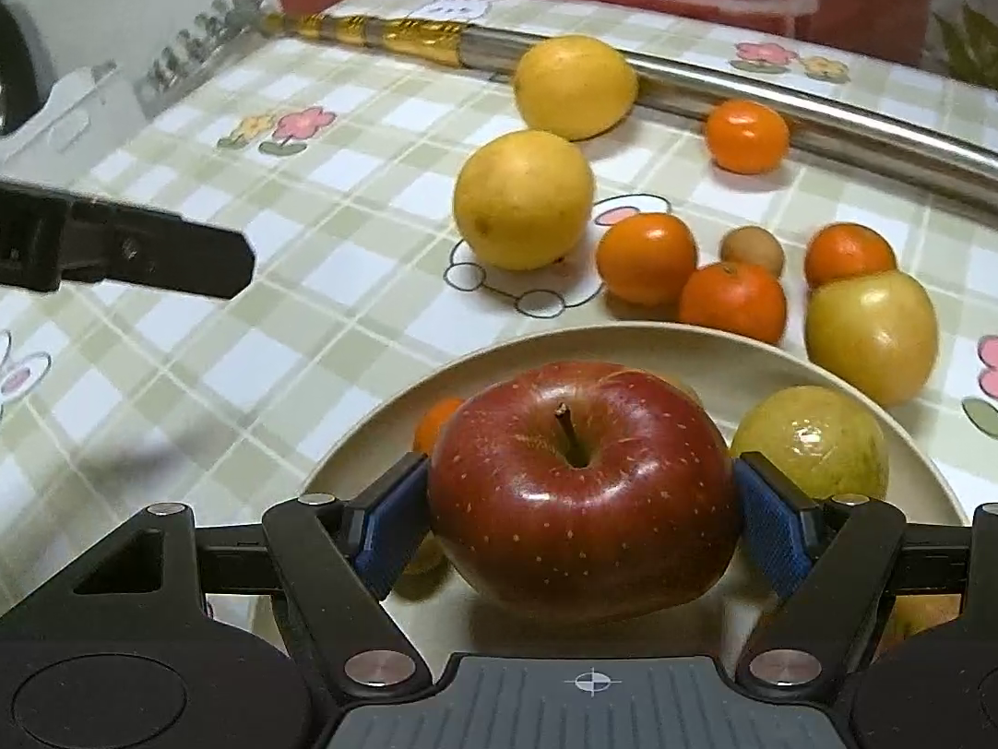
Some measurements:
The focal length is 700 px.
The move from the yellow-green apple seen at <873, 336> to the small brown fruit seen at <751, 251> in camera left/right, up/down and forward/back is 2.7 cm to the left, 3.0 cm up and 5.4 cm forward.
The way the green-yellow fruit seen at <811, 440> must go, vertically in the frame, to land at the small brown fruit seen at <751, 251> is up.
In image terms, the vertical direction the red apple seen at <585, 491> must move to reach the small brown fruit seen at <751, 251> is up.
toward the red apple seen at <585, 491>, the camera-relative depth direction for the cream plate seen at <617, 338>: closer
